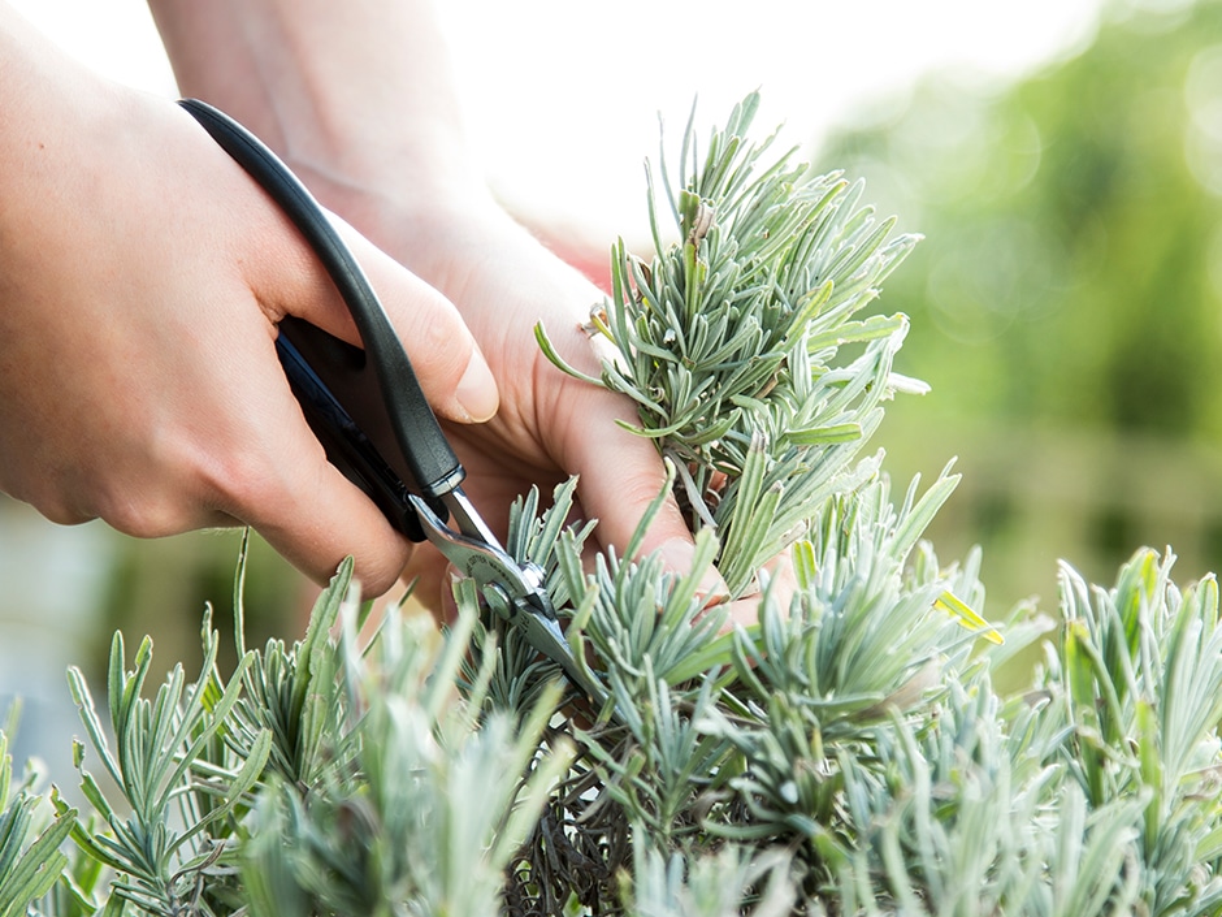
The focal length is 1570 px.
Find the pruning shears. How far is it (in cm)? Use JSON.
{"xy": [388, 416], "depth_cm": 38.3}
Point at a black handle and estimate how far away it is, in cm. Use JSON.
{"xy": [365, 314], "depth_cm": 37.4}
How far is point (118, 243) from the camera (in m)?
0.382
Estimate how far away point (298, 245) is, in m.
0.379
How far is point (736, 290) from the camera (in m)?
0.343
